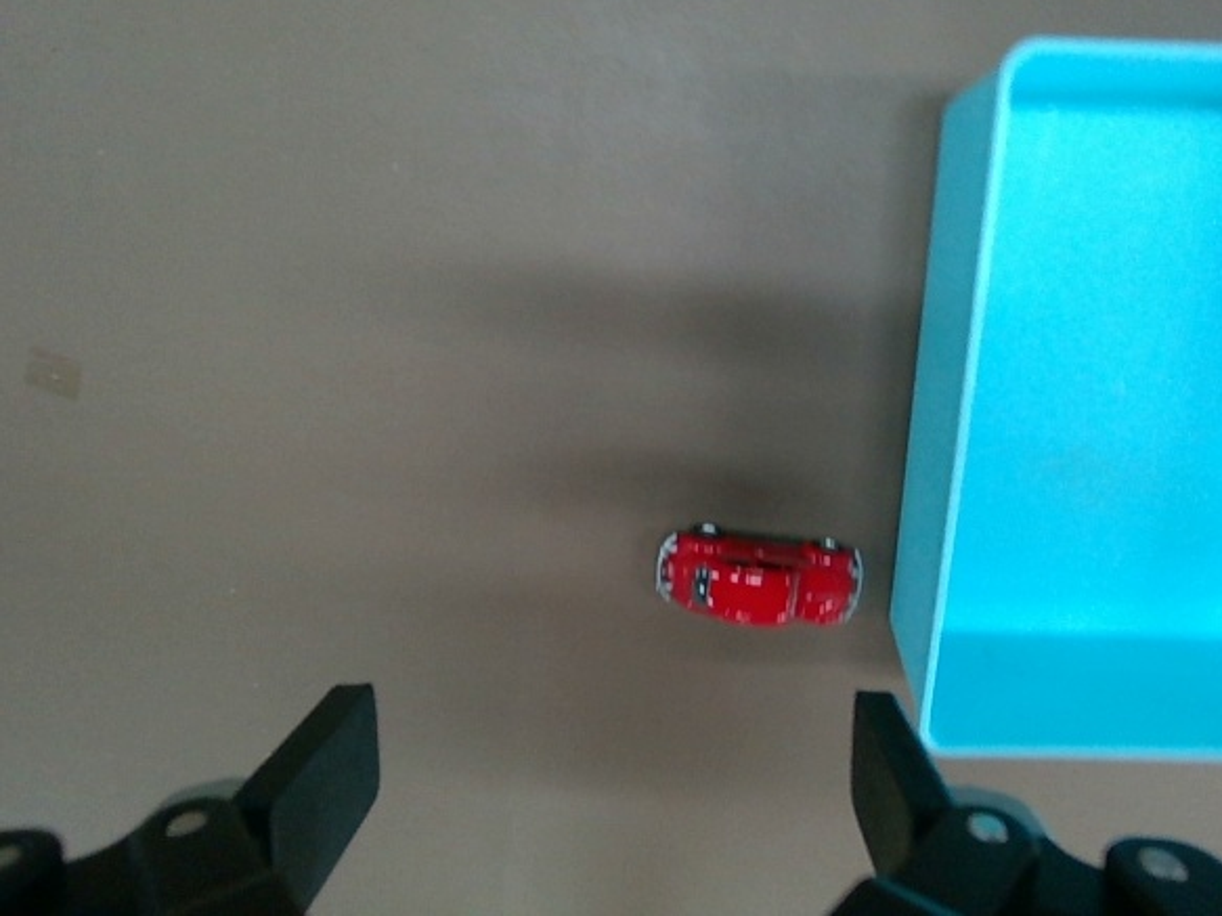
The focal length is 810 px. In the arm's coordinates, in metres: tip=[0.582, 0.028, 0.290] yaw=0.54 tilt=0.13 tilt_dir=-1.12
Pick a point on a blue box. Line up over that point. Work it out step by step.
Blue box: at (1120, 569)
Going straight down, the gripper lands at: (656, 397)
Error right in the picture ≈ 0.268 m
Error up in the picture ≈ -0.106 m
Picture right, in the arm's axes = (cos(yaw), sin(yaw)) = (cos(0.54), sin(0.54)) = (0.858, 0.514)
Picture up, in the arm's axes = (-sin(yaw), cos(yaw)) = (-0.514, 0.858)
Move = error right × picture right + error up × picture up = 0.268 × (0.858, 0.514) + (-0.106) × (-0.514, 0.858) = (0.284, 0.047) m
Goal = tip + move = (0.582, 0.028) + (0.284, 0.047) = (0.866, 0.075) m
Distance to move = √(0.284² + 0.047²) = 0.288 m
Already lined up (within 0.02 m)? 0.288 ≥ 0.02, so no
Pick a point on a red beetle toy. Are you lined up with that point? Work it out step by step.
Red beetle toy: at (743, 579)
Going straight down, the gripper lands at: (656, 397)
Error right in the picture ≈ 0.045 m
Error up in the picture ≈ -0.092 m
Picture right, in the arm's axes = (cos(yaw), sin(yaw)) = (cos(0.54), sin(0.54)) = (0.858, 0.514)
Picture up, in the arm's axes = (-sin(yaw), cos(yaw)) = (-0.514, 0.858)
Move = error right × picture right + error up × picture up = 0.045 × (0.858, 0.514) + (-0.092) × (-0.514, 0.858) = (0.086, -0.056) m
Goal = tip + move = (0.582, 0.028) + (0.086, -0.056) = (0.668, -0.028) m
Distance to move = √(0.086² + (-0.056)²) = 0.103 m
Lined up (within 0.02 m)? 0.103 ≥ 0.02, so no
